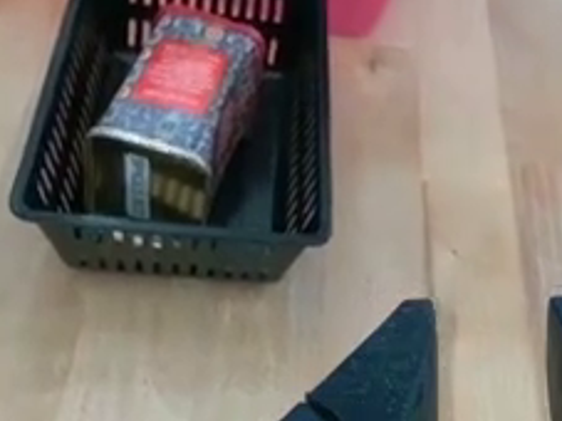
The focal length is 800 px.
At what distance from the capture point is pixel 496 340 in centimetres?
34.1

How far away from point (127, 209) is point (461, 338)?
148 millimetres

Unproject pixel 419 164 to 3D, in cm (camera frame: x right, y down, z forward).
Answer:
(7.0, -2.3, 39.6)

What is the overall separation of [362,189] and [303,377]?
102 mm

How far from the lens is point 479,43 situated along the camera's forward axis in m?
0.46

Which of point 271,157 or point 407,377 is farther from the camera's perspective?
point 271,157

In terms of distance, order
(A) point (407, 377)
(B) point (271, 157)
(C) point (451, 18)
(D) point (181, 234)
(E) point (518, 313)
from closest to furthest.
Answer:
(A) point (407, 377)
(D) point (181, 234)
(E) point (518, 313)
(B) point (271, 157)
(C) point (451, 18)

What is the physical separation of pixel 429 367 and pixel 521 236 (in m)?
0.31

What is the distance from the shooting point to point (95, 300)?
33.1 cm

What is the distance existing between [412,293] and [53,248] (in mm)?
150

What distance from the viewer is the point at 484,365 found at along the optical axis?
333 millimetres

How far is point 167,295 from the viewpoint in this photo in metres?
0.34

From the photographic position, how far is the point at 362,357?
86 millimetres

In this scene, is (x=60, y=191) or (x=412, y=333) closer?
(x=412, y=333)

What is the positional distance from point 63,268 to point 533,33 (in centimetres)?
30.5

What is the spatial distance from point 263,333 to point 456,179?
13.0cm

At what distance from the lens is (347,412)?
7.3 cm

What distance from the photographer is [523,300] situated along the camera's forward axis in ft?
1.16

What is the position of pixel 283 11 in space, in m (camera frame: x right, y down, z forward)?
(0.002, -0.095, 0.386)

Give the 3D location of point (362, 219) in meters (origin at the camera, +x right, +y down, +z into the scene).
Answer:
(0.039, 0.004, 0.371)

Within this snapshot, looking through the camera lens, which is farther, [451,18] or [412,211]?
[451,18]

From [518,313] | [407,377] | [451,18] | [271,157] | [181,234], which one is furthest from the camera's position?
[451,18]

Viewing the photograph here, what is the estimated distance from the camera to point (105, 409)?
305mm
